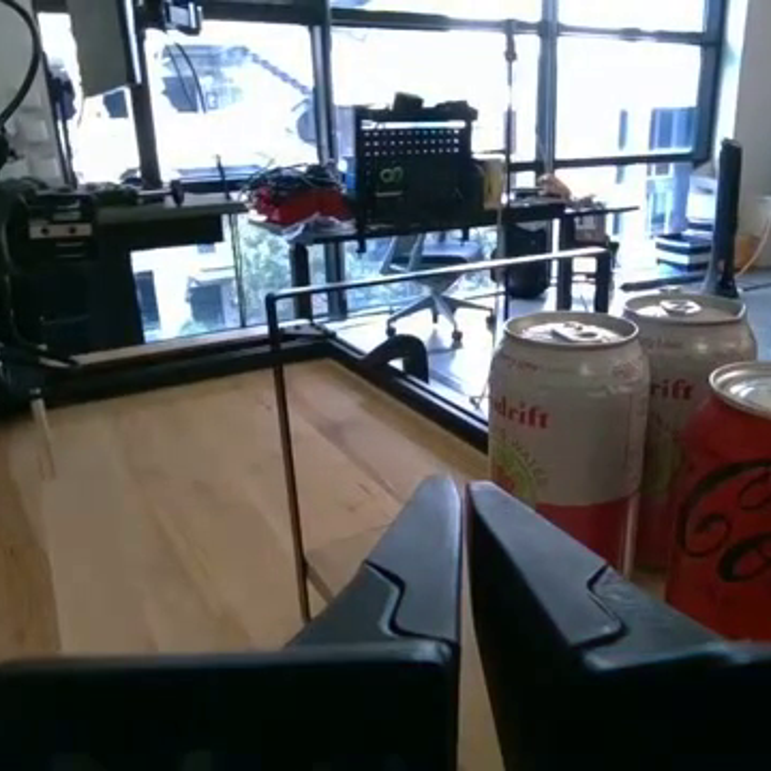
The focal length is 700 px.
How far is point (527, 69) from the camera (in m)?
4.494
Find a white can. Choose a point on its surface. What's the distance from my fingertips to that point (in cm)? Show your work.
Where the fingertips would meet: at (479, 506), depth ≈ 10.9 cm
White can: at (566, 375), depth ≈ 26.2 cm
Ahead = object depth - fingertip depth = 26.2 - 10.9 = 15.3 cm
Right of the fingertips ≈ 4.7 cm
Down from the fingertips ≈ -2.3 cm
Distance = sqrt(ahead^2 + right^2 + down^2) = sqrt(15.3^2 + 4.7^2 + (-2.3)^2) = 16.2 cm
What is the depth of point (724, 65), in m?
4.985
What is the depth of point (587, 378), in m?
0.261
